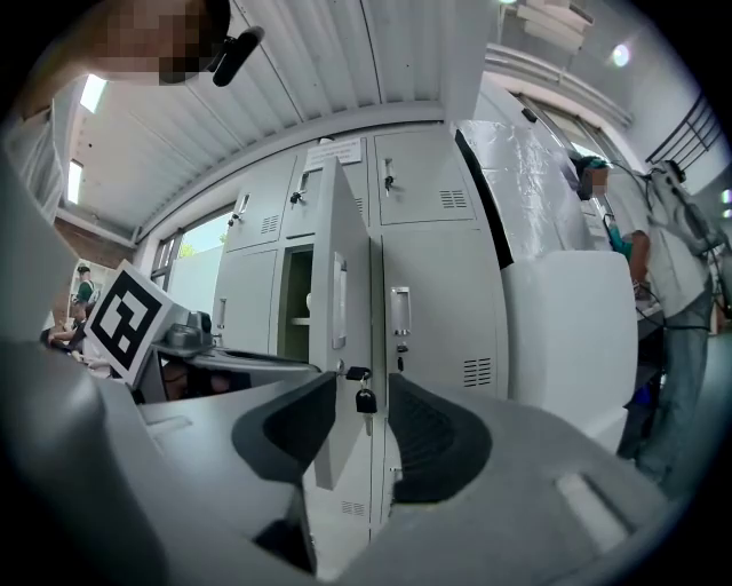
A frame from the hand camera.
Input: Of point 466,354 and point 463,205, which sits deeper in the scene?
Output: Point 463,205
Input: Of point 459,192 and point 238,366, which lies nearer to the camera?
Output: Point 238,366
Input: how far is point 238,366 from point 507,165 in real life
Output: About 81.6 cm
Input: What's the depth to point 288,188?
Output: About 53.8 cm
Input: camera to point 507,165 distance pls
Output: About 41.4 cm
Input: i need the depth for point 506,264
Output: About 40.2 cm
